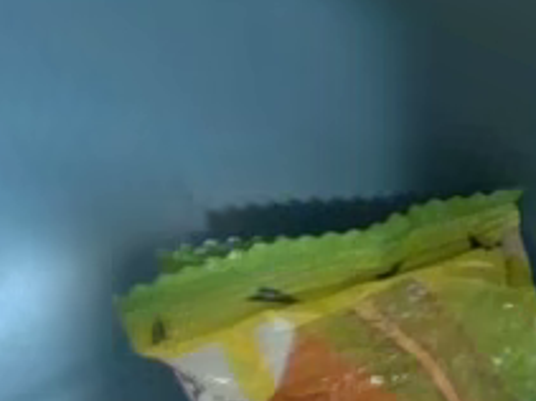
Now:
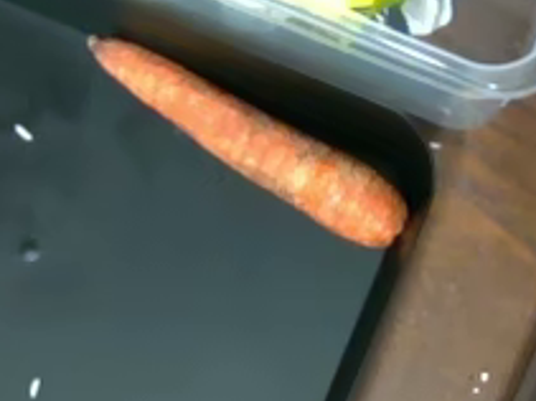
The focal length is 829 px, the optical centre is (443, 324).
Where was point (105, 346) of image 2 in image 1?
out of view
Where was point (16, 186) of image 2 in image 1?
out of view
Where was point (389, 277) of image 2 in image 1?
out of view
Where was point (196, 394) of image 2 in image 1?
out of view
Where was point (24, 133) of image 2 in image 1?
out of view
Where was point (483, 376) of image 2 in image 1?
out of view
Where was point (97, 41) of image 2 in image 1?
out of view
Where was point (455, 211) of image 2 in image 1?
out of view
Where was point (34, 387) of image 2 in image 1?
out of view
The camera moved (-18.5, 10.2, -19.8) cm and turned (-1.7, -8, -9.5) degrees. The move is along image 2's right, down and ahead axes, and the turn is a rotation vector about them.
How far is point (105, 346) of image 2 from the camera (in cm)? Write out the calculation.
In image 1: out of view, so can't triangulate
Estimated depth ≈ 31.0 cm
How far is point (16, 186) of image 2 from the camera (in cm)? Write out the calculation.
In image 1: out of view, so can't triangulate
Estimated depth ≈ 30.9 cm
